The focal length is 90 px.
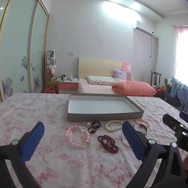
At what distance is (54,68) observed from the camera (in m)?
2.02

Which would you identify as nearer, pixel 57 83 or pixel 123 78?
pixel 57 83

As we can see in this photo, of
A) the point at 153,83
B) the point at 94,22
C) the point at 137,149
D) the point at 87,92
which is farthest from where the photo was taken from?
the point at 153,83

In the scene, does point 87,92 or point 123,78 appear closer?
point 87,92

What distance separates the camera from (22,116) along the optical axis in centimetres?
28.1

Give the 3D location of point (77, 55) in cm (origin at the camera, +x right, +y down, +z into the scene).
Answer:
(-40.3, -96.1, 219.5)

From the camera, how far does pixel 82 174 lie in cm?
14.2

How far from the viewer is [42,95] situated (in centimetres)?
49.5

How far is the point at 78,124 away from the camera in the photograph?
1.016ft

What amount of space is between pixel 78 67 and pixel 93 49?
633 millimetres

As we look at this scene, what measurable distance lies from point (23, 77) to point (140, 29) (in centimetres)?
327.4

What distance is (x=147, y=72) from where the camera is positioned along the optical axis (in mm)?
2805

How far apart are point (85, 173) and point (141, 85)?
1.57 meters

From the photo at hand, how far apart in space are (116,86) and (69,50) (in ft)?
4.75

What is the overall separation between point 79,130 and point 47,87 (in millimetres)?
2193

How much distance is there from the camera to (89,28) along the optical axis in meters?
2.00

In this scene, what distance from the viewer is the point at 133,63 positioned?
2.58 metres

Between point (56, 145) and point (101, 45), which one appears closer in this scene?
point (56, 145)

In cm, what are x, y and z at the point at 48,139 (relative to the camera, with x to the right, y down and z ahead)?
(-12.4, 12.9, 21.7)

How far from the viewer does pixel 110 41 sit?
2.23 meters

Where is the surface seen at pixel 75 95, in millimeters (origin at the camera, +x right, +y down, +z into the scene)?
(-100, 7, 499)

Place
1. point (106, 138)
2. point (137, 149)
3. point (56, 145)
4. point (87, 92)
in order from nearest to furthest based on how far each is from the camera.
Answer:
1. point (137, 149)
2. point (56, 145)
3. point (106, 138)
4. point (87, 92)

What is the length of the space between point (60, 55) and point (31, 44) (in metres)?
0.97
